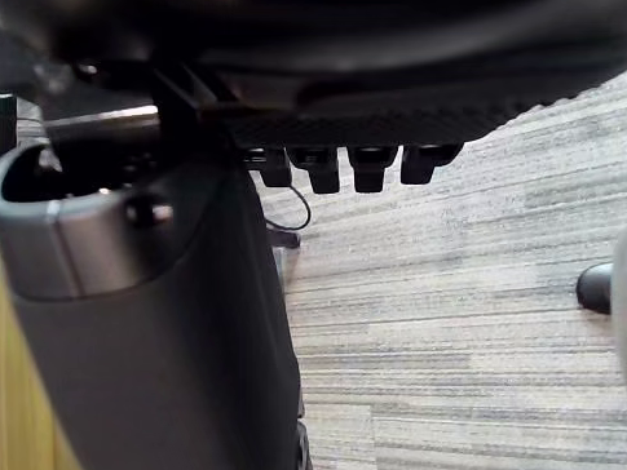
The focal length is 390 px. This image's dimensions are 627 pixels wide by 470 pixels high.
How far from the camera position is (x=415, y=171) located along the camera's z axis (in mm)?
117

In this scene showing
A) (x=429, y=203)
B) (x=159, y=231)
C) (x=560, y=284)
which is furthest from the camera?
(x=429, y=203)

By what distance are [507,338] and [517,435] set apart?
12.7 centimetres

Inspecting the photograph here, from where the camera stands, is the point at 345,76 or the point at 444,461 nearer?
the point at 345,76

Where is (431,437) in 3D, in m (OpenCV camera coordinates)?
(0.173, 0.297, 0.562)

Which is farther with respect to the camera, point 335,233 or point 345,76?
point 335,233

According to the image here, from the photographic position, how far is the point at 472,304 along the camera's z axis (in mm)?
549

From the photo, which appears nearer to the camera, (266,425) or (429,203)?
(266,425)

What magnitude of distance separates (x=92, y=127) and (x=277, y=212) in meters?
0.678

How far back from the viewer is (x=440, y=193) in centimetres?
58.4

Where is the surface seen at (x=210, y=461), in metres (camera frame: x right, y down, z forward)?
(-0.014, 0.031, 0.053)

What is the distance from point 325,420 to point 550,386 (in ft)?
1.127

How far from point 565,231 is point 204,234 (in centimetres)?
56.8

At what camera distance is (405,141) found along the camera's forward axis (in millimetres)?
77

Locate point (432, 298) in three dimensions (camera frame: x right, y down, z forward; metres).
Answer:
(0.179, 0.097, 0.576)

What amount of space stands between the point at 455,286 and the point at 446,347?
0.300 feet

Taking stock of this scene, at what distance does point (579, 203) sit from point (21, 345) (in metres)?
0.615

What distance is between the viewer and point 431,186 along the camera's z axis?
1.936ft

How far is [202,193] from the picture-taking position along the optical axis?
52 millimetres

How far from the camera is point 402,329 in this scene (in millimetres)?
594

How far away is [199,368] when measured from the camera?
49mm

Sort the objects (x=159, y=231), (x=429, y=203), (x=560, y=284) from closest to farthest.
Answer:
1. (x=159, y=231)
2. (x=560, y=284)
3. (x=429, y=203)

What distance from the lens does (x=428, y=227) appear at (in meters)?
0.587
